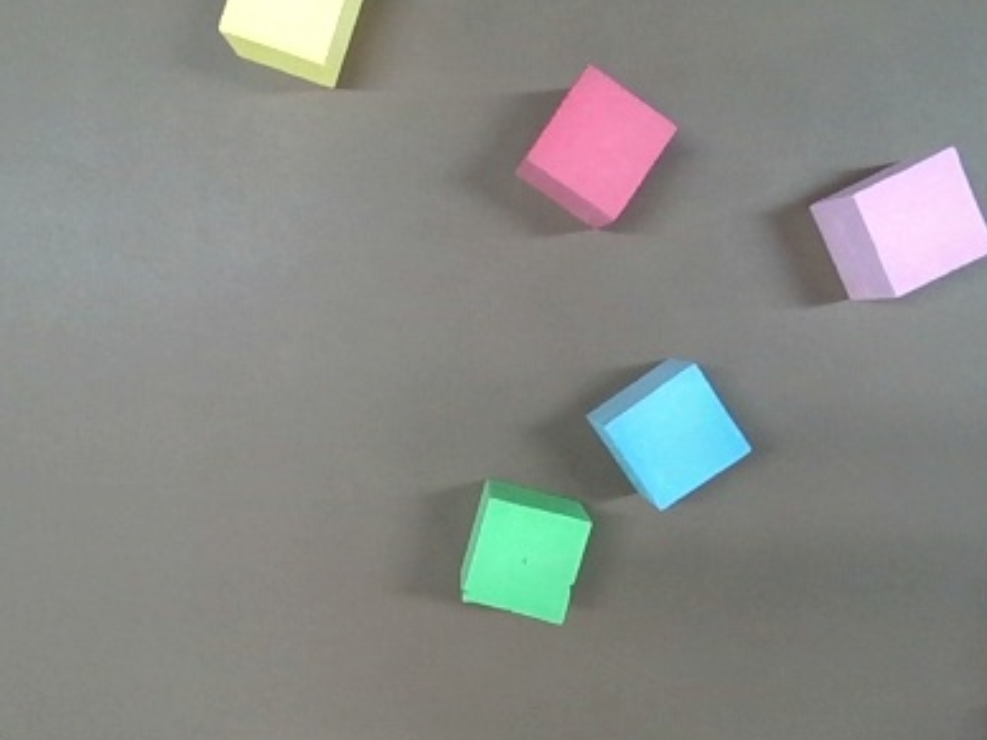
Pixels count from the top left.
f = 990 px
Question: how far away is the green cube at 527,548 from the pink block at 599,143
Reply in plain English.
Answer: Just about 0.224 metres.

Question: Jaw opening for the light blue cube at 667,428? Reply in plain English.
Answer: Approximately 0.064 metres.

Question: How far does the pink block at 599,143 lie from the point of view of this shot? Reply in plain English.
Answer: It's 0.528 metres away.

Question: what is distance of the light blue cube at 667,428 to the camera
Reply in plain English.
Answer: I'd say 0.547 metres.

